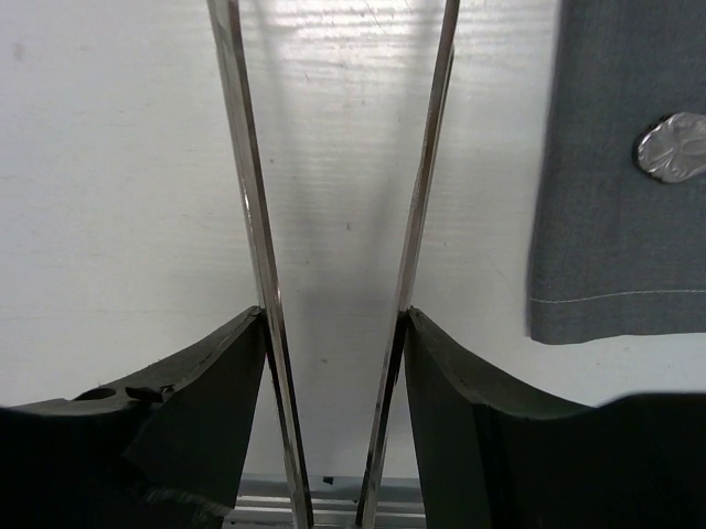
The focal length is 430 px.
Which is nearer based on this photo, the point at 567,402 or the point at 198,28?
the point at 567,402

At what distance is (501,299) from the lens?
0.19 m

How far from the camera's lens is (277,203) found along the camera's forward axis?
0.18 m

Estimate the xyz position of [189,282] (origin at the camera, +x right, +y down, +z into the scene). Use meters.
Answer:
(-0.074, 0.005, 0.193)

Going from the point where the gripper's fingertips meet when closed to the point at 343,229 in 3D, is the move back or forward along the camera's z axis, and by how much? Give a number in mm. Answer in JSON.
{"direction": "forward", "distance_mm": 33}

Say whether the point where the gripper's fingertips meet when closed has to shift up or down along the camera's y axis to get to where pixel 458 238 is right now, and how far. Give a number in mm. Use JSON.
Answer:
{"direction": "up", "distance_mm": 30}

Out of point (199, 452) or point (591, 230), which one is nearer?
point (199, 452)

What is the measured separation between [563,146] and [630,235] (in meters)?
0.05

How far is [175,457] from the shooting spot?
7.5 centimetres

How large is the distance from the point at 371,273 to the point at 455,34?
0.321ft

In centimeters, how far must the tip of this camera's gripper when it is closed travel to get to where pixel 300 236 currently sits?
5.0

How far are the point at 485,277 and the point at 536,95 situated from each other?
0.244 ft

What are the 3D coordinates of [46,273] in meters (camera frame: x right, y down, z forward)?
(-0.139, 0.001, 0.194)

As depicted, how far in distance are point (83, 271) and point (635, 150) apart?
237 mm

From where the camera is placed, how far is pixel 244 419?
121 mm

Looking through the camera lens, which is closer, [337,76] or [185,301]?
[337,76]

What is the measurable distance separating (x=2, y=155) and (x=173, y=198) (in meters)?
0.07

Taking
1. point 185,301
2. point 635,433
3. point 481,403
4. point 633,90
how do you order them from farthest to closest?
point 185,301, point 633,90, point 481,403, point 635,433

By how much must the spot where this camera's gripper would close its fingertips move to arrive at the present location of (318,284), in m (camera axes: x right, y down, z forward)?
(-0.009, -0.011, 0.042)

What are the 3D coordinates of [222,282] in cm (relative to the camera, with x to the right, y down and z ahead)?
(-5.8, 0.5, 19.3)

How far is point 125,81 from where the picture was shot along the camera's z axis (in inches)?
6.55

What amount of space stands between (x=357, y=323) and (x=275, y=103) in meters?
0.10

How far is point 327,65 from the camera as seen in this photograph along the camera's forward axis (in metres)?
0.16

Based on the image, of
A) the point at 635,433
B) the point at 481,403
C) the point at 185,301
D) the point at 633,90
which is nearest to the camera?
the point at 635,433

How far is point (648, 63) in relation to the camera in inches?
6.05

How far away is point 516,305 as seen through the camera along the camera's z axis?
0.625 ft

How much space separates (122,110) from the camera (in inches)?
6.69
